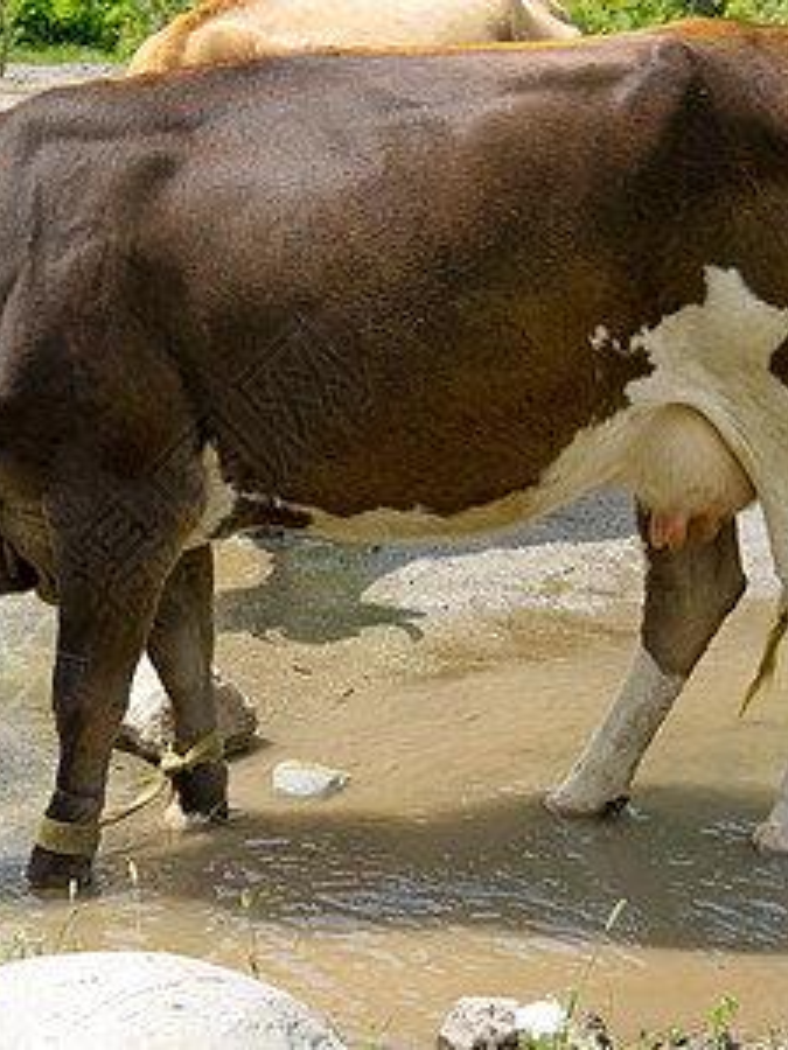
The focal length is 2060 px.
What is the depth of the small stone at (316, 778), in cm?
654.3
